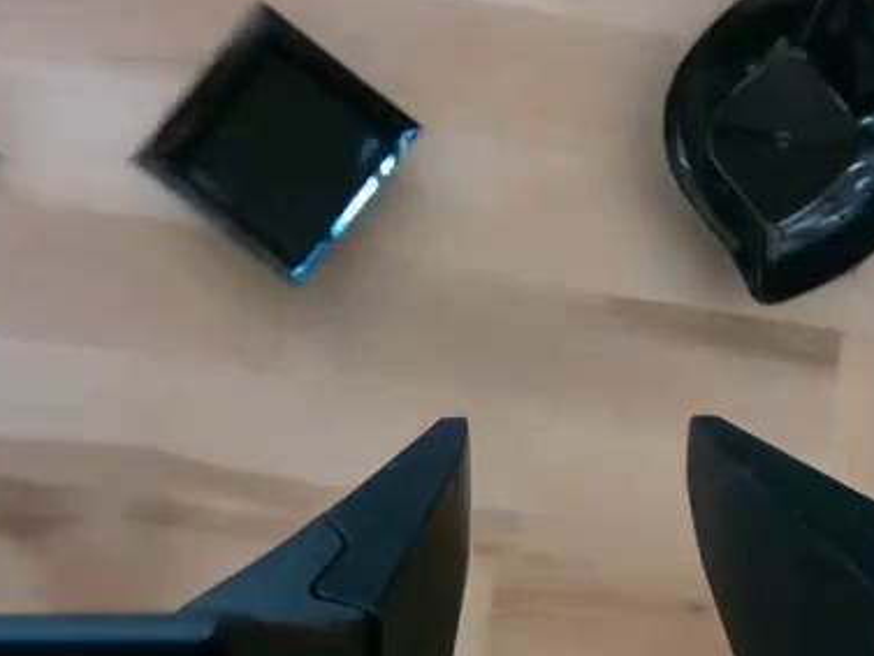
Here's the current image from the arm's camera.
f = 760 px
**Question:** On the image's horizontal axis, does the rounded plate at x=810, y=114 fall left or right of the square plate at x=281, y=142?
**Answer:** right

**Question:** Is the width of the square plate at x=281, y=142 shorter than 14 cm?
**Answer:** Yes.

